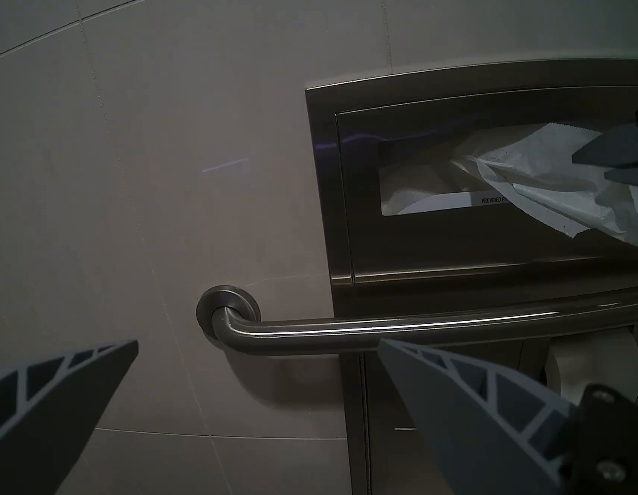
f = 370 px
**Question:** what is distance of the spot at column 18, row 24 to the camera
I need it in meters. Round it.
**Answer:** Approximately 0.31 m.

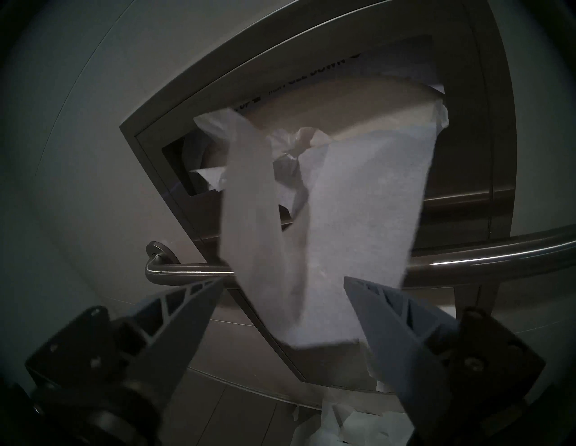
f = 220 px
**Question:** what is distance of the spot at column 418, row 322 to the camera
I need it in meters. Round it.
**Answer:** Approximately 0.08 m.

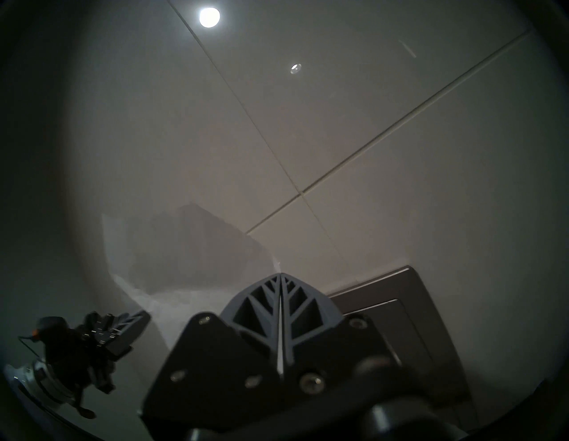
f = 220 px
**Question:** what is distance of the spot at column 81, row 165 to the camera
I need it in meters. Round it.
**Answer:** Approximately 0.62 m.

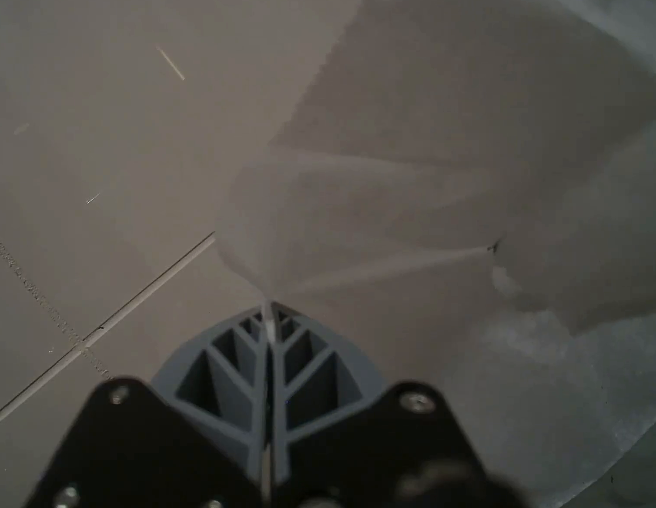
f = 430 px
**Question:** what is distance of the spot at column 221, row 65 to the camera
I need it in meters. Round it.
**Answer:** Approximately 0.22 m.

